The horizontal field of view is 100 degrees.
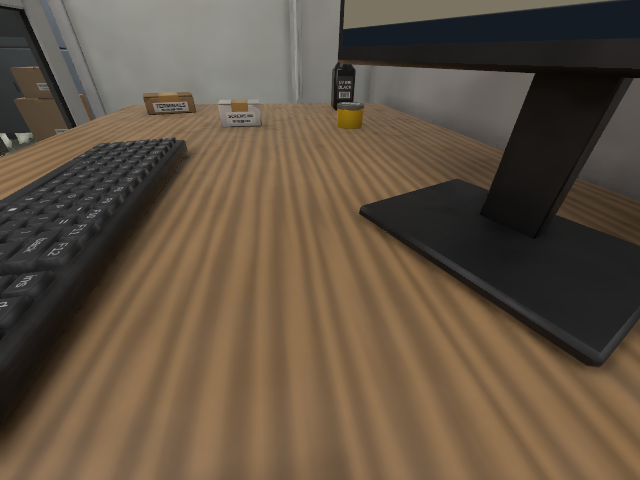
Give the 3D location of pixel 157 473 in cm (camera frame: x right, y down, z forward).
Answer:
(-6.3, 9.1, 10.6)

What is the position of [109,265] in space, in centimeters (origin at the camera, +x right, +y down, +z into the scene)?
(-16.0, 1.9, 20.5)

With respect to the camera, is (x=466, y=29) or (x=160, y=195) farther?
(x=160, y=195)

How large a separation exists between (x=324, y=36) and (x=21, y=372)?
119.5 centimetres

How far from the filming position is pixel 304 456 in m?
0.11

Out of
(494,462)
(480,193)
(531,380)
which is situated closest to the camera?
(494,462)

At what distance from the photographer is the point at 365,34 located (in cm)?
26.6

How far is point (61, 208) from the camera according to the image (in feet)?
0.77

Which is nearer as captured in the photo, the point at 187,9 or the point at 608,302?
the point at 608,302

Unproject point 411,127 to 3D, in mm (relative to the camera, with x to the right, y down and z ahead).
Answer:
(220, -271, 651)

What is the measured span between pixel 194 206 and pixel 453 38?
0.903 ft

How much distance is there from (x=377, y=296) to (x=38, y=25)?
1.61 metres

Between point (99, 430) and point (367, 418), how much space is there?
117 mm

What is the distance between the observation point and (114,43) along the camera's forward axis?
1146 mm

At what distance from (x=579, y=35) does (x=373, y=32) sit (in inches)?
6.60

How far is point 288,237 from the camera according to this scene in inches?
9.66

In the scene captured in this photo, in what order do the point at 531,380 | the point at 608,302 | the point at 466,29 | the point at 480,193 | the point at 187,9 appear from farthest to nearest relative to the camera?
the point at 187,9 → the point at 480,193 → the point at 466,29 → the point at 608,302 → the point at 531,380

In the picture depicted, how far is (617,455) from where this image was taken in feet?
0.37

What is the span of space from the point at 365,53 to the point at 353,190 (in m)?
0.14

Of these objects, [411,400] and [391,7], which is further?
[391,7]

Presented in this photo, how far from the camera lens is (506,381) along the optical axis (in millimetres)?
138

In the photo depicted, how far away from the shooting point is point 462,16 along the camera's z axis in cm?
18.9

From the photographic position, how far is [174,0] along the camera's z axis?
1.11 metres
